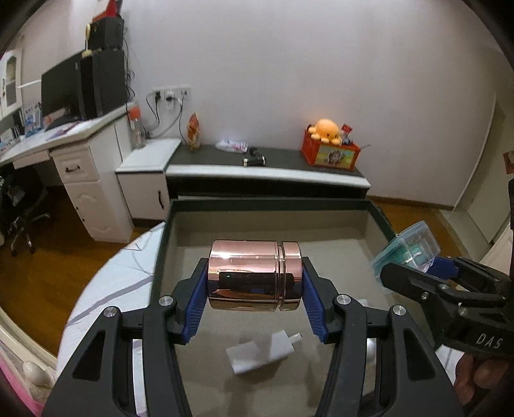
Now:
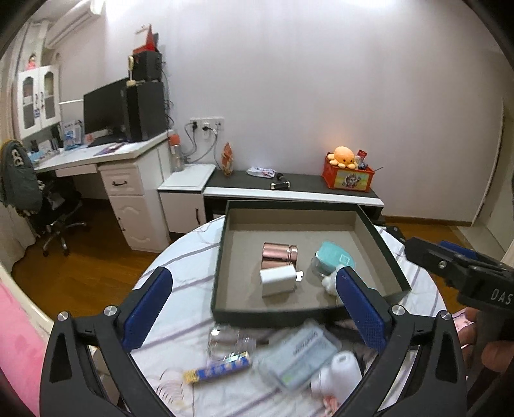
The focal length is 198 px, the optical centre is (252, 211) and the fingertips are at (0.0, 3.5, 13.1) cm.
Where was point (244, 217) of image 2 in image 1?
[199, 224]
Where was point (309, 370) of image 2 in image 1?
out of view
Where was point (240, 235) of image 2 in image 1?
[193, 252]
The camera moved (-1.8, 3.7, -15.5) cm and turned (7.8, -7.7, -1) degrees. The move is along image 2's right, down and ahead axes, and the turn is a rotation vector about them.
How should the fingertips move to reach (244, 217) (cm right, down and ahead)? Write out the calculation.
Match in image 1: (199, 224)
Lens distortion: small
Corrected for the turn = (199, 224) rotated by (-7.8, 7.7, 1) degrees = (226, 250)
Parallax in y = 250 - 217 = 33 px
Pixels from centre = 250 - 211 = 39 px
Depth = (focal length * move down - pixels from centre * move ahead) / parallax = (198 * 3.7 - 39 * (-15.5)) / 33 = (732.6 - (-604.5)) / 33 = 1337.1 / 33 = 40.5 cm
Right of the camera = (x - centre x) * depth / focal length = (244 - 252) * 40.5 / 198 = -1.6 cm
Down from the camera = (y - centre y) * depth / focal length = (217 - 211) * 40.5 / 198 = 1.2 cm
Offset = (right, down, depth) - fingertips = (-1.6, 1.2, 40.5) - (0.0, 3.5, 13.1) = (-1.6, -2.3, 27.4) cm
Between the fingers? no
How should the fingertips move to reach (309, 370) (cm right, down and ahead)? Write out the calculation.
Match in image 1: out of view, so can't triangulate
Depth ~ 15.8 cm
Right of the camera ~ 6.2 cm
Down from the camera ~ 17.3 cm
Offset = (right, down, depth) - fingertips = (6.2, 17.3, 15.8) - (0.0, 3.5, 13.1) = (6.2, 13.8, 2.7) cm
Between the fingers? no
